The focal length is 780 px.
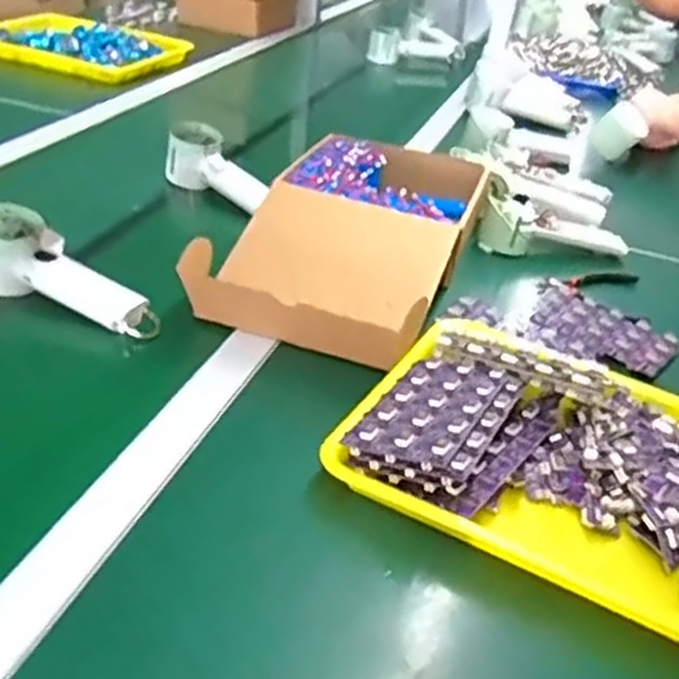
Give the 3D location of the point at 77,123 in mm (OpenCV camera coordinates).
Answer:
(-420, -347, 1271)

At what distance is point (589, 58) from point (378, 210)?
1.091 m

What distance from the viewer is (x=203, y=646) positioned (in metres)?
0.475

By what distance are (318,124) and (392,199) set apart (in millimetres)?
1252

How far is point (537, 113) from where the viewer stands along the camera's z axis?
1363 mm

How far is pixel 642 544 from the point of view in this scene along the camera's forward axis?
524 mm

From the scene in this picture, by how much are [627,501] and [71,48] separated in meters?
1.187

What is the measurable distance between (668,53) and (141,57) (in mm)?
1229

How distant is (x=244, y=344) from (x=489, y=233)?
36.0 centimetres

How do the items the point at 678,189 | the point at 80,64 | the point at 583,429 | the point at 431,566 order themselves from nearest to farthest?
the point at 431,566 → the point at 583,429 → the point at 678,189 → the point at 80,64

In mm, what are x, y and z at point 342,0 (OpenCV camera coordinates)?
(11, -1005, 2339)

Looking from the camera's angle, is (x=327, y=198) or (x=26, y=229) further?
(x=327, y=198)

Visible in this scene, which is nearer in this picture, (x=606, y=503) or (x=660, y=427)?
(x=606, y=503)

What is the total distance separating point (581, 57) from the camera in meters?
1.640

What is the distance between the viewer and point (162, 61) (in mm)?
1395

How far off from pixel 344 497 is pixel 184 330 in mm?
296

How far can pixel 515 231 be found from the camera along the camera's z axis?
892mm

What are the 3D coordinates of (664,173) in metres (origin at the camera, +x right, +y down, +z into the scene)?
(0.503, -0.257, 1.203)

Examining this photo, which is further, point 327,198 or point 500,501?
point 327,198

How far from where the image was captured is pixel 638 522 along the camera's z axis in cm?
53.6

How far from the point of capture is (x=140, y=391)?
0.720m

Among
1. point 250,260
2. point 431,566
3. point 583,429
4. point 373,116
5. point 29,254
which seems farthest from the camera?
point 373,116

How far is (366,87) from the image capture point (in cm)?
196.9
